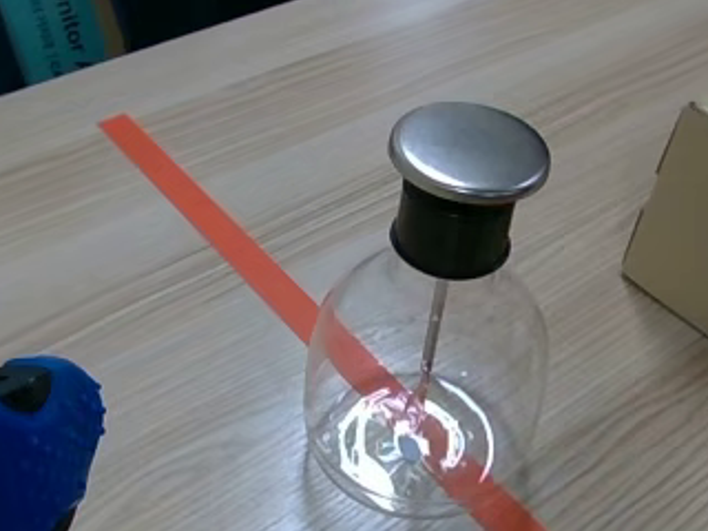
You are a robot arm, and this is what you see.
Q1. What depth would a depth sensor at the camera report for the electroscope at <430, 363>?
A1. 30.1 centimeters

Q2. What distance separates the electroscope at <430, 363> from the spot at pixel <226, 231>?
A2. 20.3 centimeters

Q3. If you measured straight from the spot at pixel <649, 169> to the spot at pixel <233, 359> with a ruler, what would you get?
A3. 28.1 centimeters

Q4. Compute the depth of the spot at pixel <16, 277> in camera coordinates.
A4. 44.3 centimeters

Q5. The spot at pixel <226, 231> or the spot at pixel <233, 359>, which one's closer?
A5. The spot at pixel <233, 359>

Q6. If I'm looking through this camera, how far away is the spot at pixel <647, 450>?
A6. 37.5 centimeters

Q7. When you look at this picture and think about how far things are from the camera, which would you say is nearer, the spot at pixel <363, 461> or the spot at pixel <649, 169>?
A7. The spot at pixel <363, 461>

